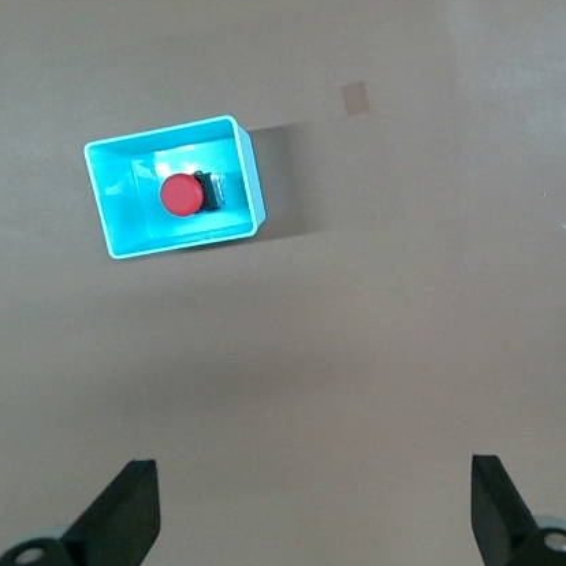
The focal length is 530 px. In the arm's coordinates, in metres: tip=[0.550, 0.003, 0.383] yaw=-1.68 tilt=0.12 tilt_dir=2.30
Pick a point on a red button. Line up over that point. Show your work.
Red button: at (181, 194)
Where the gripper would land: (371, 263)
Gap right in the picture ≈ -0.164 m
Gap up in the picture ≈ 0.077 m
Picture right, in the arm's axes = (cos(yaw), sin(yaw)) = (cos(-1.68), sin(-1.68)) = (-0.109, -0.994)
Picture up, in the arm's axes = (-sin(yaw), cos(yaw)) = (0.994, -0.109)
Move = gap right · picture right + gap up · picture up = -0.164 · (-0.109, -0.994) + 0.077 · (0.994, -0.109) = (0.094, 0.155) m
Goal = tip + move = (0.550, 0.003) + (0.094, 0.155) = (0.644, 0.158) m
Length of the move = √(0.094² + 0.155²) = 0.181 m
Lined up before the move (within 0.02 m)? 0.181 ≥ 0.02, so no
